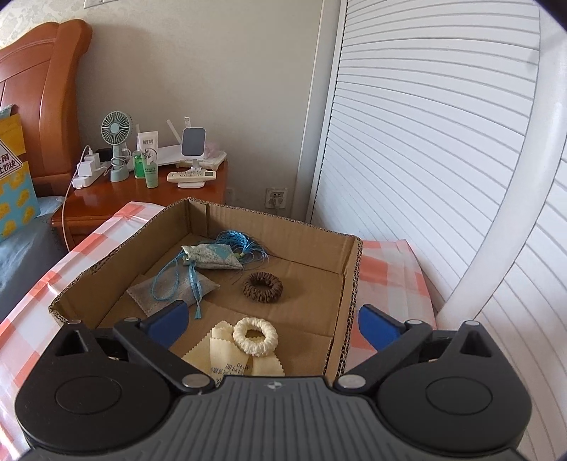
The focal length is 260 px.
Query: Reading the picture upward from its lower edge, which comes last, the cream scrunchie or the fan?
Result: The fan.
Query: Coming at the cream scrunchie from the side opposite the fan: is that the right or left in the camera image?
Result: Right.
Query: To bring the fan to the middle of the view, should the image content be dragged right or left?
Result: Right.
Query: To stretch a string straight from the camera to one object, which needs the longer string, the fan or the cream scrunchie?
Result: The fan.
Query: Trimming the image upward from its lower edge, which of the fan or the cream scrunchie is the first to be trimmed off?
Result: The cream scrunchie.
